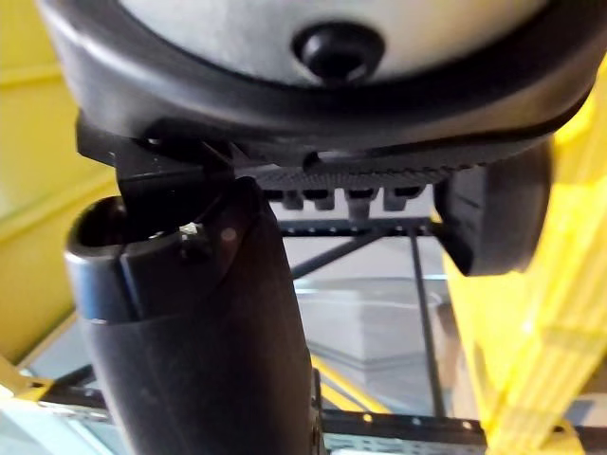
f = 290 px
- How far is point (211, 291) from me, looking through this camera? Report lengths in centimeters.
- Estimated at 5.1 cm.
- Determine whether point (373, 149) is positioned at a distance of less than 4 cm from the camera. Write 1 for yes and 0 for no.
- 0
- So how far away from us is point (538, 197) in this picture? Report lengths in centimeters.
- 20.5 cm.
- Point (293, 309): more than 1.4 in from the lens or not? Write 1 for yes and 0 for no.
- 1
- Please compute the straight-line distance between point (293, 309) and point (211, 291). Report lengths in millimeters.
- 29 mm or so.
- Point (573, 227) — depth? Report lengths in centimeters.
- It's roughly 17.5 cm from the lens.
